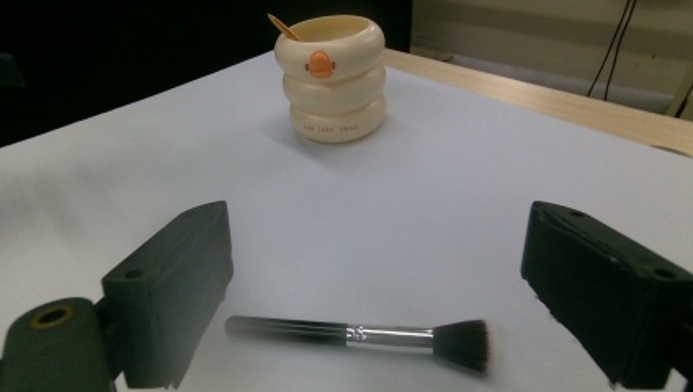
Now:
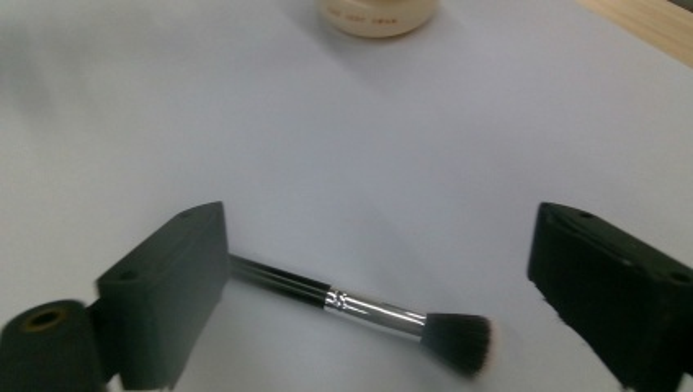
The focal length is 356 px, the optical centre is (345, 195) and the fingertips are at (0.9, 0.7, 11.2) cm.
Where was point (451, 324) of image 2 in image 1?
[457, 329]
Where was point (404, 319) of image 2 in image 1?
[417, 335]
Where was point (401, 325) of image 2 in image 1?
[414, 342]
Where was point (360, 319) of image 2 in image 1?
[377, 345]
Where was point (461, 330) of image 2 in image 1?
[466, 333]
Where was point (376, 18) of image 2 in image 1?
[342, 127]
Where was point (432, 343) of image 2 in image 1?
[442, 350]
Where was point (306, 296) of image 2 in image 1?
[327, 334]
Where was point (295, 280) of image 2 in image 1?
[314, 323]
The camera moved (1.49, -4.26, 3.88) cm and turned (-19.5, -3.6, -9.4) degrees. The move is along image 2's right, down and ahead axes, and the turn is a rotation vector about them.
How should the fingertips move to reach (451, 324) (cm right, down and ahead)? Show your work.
Match in image 1: (457, 329)
Lens distortion: small
With the camera's turn undone = (457, 329) rotated by (19.5, 3.6, 9.4) degrees = (460, 221)
Parallax in y = 221 - 324 = -103 px
Pixels from centre = 221 - 195 = 26 px
Depth = (focal length * move down - pixels from centre * move ahead) / parallax = (356 * (-4.26) - 26 * 3.88) / (-103) = (-1516.56 - 100.88) / (-103) = -1617.44 / (-103) = 15.7 cm
Right of the camera = (x - centre x) * depth / focal length = (451 - 345) * 15.7 / 356 = 4.7 cm
Down from the camera = (y - centre y) * depth / focal length = (324 - 195) * 15.7 / 356 = 5.7 cm
From the fingertips = (right, down, depth) - fingertips = (4.7, 5.7, 15.7) - (0.9, 0.7, 11.2) = (3.8, 5.0, 4.5) cm
Between the fingers? no
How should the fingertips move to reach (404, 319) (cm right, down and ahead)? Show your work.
Match in image 1: (417, 335)
Lens distortion: small
With the camera's turn undone = (417, 335) rotated by (19.5, 3.6, 9.4) degrees = (422, 219)
Parallax in y = 219 - 319 = -100 px
Pixels from centre = 219 - 195 = 24 px
Depth = (focal length * move down - pixels from centre * move ahead) / parallax = (356 * (-4.26) - 24 * 3.88) / (-100) = (-1516.56 - 93.12) / (-100) = -1609.68 / (-100) = 16.1 cm
Right of the camera = (x - centre x) * depth / focal length = (404 - 345) * 16.1 / 356 = 2.7 cm
Down from the camera = (y - centre y) * depth / focal length = (319 - 195) * 16.1 / 356 = 5.6 cm
From the fingertips = (right, down, depth) - fingertips = (2.7, 5.6, 16.1) - (0.9, 0.7, 11.2) = (1.8, 4.9, 4.9) cm
Between the fingers? no
